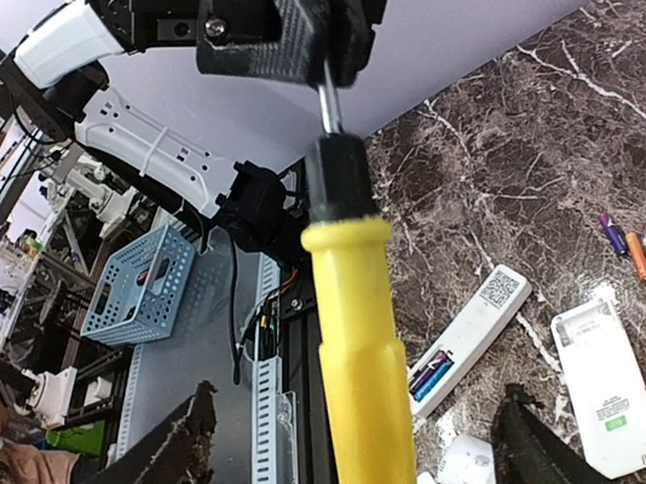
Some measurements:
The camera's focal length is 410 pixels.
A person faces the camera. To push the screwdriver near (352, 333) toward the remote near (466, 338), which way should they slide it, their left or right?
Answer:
left
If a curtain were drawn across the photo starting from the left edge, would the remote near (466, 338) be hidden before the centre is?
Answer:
no
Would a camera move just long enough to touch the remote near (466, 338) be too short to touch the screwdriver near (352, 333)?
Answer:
no
